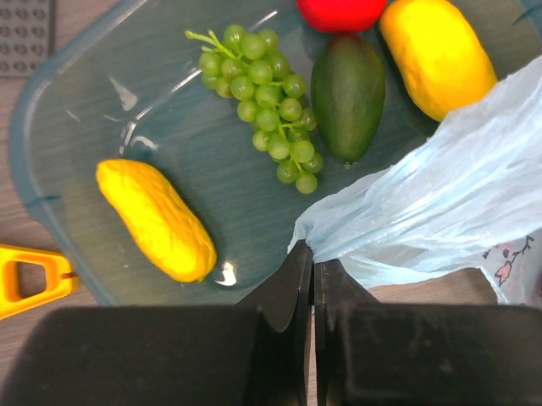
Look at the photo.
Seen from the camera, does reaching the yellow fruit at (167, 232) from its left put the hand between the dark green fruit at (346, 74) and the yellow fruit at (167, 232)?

no

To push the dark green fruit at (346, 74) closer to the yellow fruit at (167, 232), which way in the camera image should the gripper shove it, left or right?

left

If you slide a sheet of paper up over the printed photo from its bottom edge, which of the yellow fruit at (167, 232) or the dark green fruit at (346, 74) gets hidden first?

the yellow fruit

